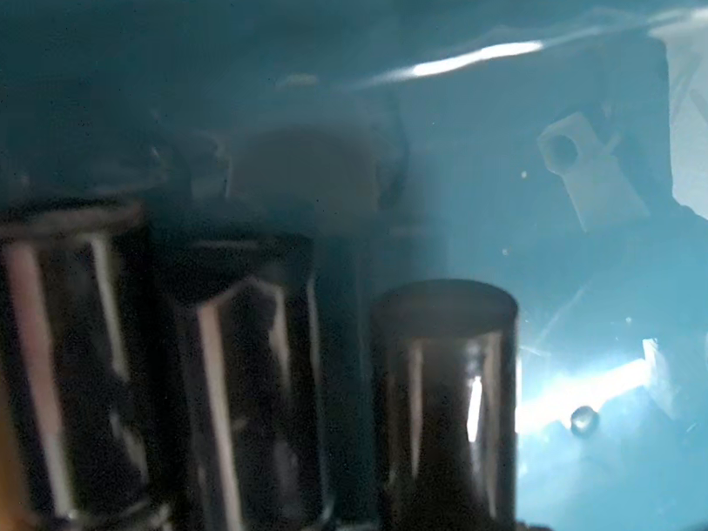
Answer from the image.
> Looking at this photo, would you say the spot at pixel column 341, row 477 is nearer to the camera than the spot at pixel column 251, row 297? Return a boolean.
false
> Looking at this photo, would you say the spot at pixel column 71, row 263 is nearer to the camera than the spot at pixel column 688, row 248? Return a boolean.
true
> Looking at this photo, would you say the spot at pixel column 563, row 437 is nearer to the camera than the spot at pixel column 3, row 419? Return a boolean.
false
